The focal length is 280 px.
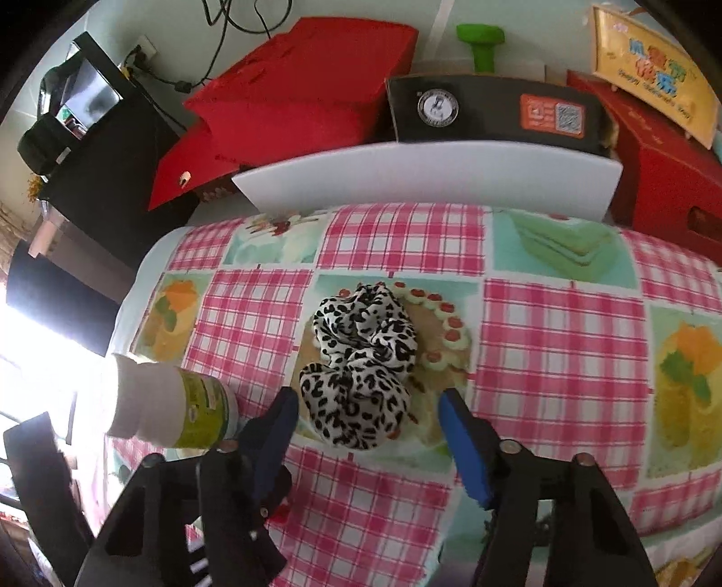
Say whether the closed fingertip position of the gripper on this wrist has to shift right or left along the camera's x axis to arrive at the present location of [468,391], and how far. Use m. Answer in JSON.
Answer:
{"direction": "right", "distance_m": 0.055}

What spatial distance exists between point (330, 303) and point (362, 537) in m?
0.142

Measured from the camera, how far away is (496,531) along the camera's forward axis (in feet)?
0.146

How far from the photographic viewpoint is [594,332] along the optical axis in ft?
0.408

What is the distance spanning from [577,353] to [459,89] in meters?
0.196

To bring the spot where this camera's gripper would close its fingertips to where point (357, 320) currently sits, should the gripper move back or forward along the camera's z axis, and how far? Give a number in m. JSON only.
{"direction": "forward", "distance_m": 0.022}

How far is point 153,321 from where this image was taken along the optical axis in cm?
26.2

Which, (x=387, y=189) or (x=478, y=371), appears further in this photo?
(x=387, y=189)

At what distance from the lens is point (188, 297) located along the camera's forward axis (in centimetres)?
25.2

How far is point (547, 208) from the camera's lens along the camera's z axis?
0.189m

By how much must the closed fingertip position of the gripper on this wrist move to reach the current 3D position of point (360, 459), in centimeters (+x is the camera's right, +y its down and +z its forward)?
(-0.4, 4.5, 1.7)

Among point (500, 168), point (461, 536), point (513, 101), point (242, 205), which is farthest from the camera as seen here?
point (242, 205)

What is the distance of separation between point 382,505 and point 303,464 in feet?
0.182

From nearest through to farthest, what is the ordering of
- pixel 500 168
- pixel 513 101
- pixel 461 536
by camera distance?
pixel 461 536
pixel 513 101
pixel 500 168

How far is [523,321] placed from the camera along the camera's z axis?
0.143 metres

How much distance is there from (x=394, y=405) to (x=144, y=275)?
0.421m

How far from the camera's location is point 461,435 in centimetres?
8.9

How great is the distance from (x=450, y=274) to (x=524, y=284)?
0.160ft

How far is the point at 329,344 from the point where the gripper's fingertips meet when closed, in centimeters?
3.8

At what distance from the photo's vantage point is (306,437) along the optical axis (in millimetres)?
161

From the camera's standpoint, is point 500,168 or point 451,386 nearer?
point 451,386

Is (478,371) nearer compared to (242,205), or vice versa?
(478,371)

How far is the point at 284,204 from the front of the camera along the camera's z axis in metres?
0.293

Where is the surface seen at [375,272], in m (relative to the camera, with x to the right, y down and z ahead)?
(0.006, -0.032, 0.188)

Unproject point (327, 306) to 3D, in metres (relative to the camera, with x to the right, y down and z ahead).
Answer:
(-0.022, -0.007, 0.158)

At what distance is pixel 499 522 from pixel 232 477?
7.5 cm

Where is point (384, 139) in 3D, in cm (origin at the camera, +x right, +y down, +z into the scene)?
(1.6, -15.6, 20.5)
